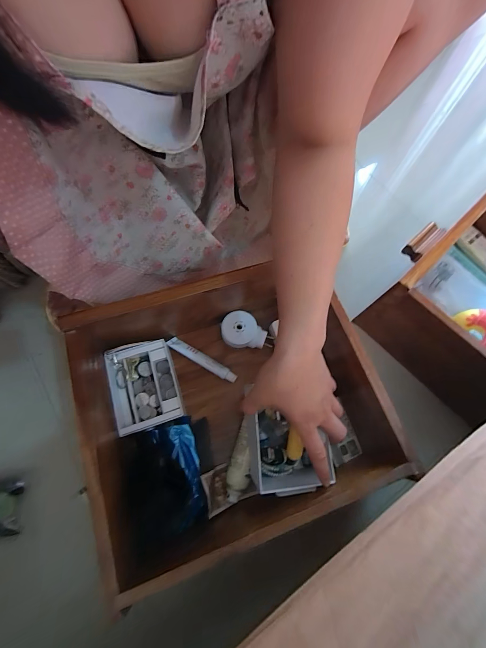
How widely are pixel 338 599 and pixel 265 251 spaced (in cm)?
44.3

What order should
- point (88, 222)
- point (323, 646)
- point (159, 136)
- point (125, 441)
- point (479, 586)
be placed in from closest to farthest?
point (479, 586), point (323, 646), point (159, 136), point (88, 222), point (125, 441)

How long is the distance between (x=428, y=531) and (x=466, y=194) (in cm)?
185.9

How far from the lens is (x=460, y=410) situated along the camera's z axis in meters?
0.444

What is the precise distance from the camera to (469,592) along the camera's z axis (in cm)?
15.1

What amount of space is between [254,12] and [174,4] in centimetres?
5.2

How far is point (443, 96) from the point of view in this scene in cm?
144.3

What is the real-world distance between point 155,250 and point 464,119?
1884mm

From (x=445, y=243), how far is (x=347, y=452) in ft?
1.086

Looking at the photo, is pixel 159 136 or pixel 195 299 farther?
pixel 195 299

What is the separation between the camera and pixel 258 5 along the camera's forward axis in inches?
6.94

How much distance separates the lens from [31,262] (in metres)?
0.244

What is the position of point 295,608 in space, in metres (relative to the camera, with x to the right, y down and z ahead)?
(0.039, 0.212, 0.203)

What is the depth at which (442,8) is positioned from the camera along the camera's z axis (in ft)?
0.657

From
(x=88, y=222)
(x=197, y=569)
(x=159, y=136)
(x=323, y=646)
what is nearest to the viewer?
(x=323, y=646)

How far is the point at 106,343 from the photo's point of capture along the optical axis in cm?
39.6

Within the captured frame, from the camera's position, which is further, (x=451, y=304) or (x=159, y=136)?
(x=451, y=304)

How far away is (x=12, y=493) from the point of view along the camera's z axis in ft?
1.192

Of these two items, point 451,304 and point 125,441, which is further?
point 451,304

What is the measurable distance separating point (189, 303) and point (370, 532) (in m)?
0.338

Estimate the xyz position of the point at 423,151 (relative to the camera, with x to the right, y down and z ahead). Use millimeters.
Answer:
(1057, -1006, 1593)

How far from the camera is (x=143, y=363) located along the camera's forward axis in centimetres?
40.3

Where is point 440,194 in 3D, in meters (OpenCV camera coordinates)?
(1.142, -0.751, 1.577)
